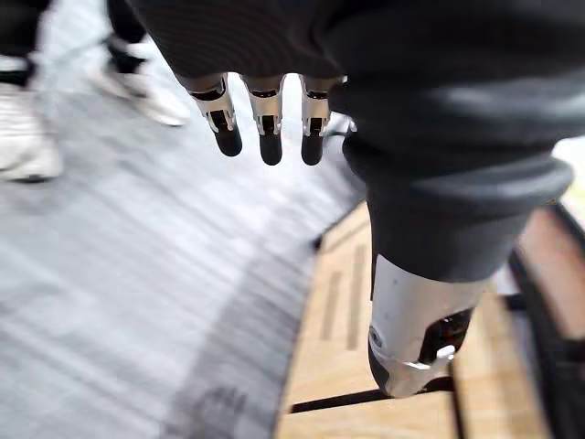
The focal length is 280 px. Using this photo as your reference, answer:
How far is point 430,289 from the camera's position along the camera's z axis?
84 mm

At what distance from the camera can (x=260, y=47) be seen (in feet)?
0.244

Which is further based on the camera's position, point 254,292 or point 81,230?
point 254,292

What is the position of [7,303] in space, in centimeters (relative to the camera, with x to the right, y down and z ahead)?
(-56.0, 14.4, 52.2)

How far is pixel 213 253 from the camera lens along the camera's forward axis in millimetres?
853

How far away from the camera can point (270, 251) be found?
100.5 centimetres

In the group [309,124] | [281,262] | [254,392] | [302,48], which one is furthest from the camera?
[281,262]

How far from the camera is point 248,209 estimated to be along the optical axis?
1026 millimetres

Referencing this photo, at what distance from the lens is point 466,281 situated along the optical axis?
0.080 metres

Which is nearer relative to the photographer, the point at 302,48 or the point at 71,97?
the point at 302,48

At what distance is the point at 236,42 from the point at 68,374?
2.334 ft

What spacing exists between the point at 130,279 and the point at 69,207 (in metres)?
0.222

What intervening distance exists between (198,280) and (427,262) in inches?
31.06

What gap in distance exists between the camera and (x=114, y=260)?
0.669 meters

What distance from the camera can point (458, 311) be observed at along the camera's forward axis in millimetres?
90

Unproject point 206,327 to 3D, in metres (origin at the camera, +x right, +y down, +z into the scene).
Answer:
(-0.251, 0.266, 0.737)

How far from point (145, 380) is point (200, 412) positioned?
147 mm

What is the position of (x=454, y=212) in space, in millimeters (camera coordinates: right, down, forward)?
(36, -4, 64)

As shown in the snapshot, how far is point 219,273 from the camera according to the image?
0.835 metres

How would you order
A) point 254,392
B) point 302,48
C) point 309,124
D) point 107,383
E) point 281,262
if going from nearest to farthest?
point 302,48 → point 309,124 → point 107,383 → point 254,392 → point 281,262

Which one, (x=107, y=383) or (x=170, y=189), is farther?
(x=170, y=189)

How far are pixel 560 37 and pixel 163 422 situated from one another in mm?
784

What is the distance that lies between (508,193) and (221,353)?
79.8 centimetres
